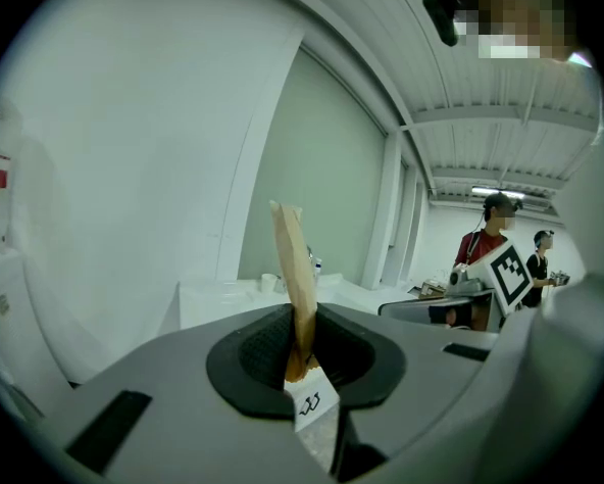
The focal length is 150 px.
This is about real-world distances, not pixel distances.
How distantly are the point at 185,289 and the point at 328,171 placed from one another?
1.15 m

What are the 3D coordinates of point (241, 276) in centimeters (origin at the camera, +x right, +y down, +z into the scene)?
(-32.7, 18.7, 79.2)

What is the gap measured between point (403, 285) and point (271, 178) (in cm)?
323.4

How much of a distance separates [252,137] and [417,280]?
16.075ft

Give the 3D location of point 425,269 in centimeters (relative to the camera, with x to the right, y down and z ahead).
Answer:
(343.2, 79.3, 358.1)

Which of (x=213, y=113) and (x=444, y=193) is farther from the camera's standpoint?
(x=444, y=193)

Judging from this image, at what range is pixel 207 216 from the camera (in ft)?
1.72

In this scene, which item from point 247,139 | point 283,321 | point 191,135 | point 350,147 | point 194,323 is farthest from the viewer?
point 350,147

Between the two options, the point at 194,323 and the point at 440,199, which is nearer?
the point at 194,323

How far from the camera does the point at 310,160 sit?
3.195ft

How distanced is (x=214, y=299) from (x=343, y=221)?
1.14m

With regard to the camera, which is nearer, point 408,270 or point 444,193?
point 408,270

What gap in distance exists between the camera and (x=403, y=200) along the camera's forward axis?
246.2 cm

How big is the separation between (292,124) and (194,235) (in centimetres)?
86.3

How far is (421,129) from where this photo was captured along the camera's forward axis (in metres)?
1.69

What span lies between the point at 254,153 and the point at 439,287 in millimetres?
3559

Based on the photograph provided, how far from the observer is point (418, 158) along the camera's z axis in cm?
235.6

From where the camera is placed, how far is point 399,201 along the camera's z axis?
2.39 m

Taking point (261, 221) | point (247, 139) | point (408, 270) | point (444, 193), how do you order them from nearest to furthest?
point (247, 139) → point (261, 221) → point (408, 270) → point (444, 193)

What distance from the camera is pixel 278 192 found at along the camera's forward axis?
33.74 inches

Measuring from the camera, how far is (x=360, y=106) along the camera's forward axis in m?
1.29

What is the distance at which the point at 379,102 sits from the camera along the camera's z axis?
1.22 meters

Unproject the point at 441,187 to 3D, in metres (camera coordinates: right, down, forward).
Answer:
(3.843, -1.453, 3.214)
